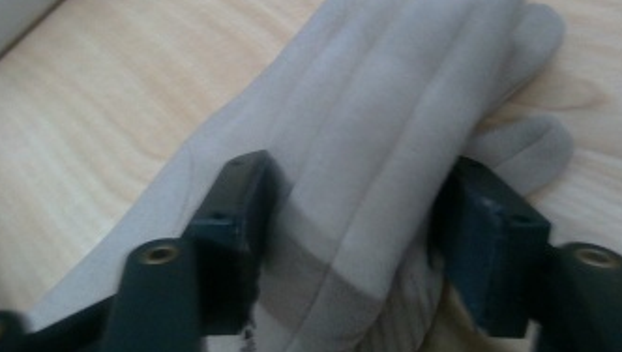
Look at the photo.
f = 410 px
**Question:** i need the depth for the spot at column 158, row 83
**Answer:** Depth: 7 inches.

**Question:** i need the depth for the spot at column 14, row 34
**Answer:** Depth: 8 inches.

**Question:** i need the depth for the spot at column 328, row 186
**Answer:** Depth: 3 inches.

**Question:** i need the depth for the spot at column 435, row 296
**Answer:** Depth: 3 inches.

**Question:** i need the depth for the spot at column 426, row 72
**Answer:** Depth: 4 inches.

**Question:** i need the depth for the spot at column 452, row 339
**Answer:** Depth: 4 inches.

